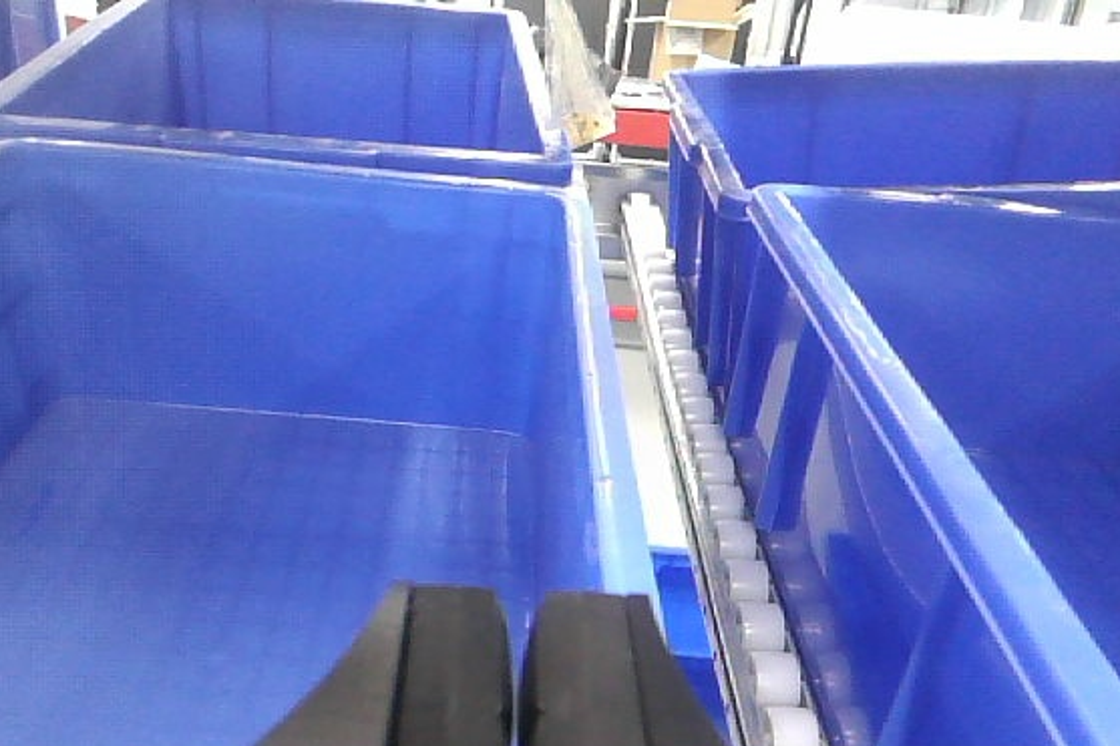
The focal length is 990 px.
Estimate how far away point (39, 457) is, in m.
0.560
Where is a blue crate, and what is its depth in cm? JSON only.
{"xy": [366, 85], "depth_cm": 98.9}
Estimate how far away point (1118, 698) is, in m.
0.254
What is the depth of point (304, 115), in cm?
99.2
